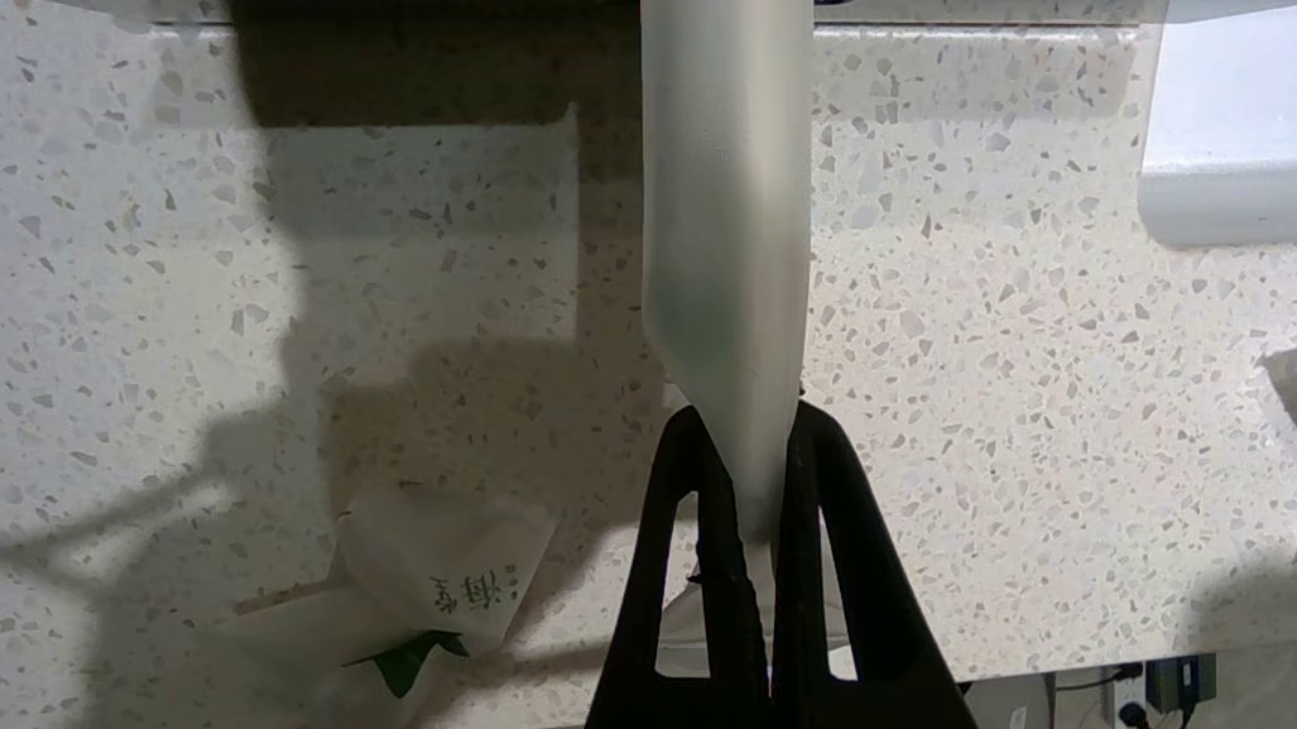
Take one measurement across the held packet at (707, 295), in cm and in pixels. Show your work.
Physical size ≈ 2.4 cm
Edges: (642, 295), (808, 295)
Size in pixels = 808 - 642 = 166 px
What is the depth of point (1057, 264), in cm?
21.0
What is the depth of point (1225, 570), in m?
0.252
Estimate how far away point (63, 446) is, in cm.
19.7
